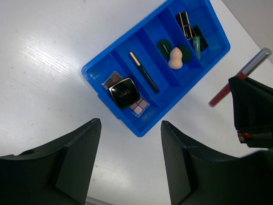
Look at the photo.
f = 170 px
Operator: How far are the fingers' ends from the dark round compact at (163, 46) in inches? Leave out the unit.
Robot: 13.7
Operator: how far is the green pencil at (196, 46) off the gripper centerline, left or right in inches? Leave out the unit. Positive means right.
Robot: 6.8
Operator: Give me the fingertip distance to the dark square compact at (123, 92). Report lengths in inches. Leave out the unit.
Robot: 10.2
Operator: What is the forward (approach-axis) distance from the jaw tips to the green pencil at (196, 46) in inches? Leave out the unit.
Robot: 13.5
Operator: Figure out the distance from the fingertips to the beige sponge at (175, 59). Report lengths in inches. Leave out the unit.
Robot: 13.3
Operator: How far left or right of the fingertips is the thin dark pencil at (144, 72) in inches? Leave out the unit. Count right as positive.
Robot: 1.0
